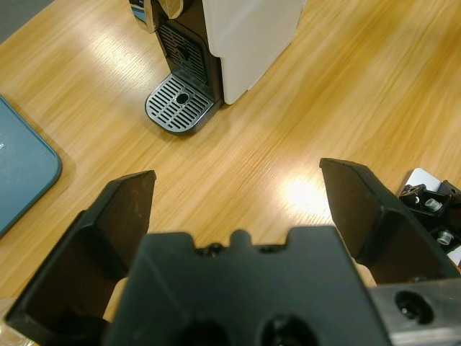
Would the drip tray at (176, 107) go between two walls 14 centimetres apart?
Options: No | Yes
Yes

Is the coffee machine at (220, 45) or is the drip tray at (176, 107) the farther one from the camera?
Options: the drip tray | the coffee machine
the drip tray

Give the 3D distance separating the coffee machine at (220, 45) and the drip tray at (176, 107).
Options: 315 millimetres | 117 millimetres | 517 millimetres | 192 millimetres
117 millimetres

